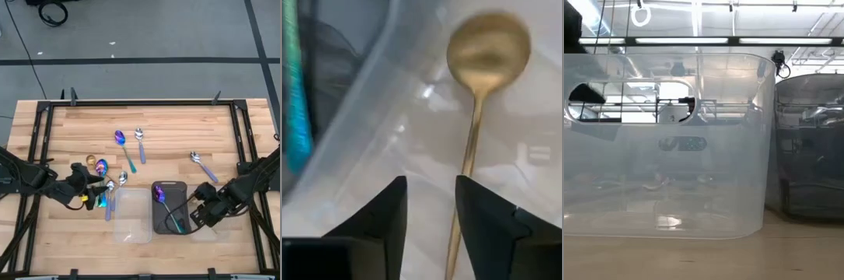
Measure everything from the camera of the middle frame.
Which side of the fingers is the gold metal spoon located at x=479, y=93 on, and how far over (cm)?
Right: 2.5 centimeters.
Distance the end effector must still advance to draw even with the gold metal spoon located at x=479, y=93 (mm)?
Approximately 33 millimeters.
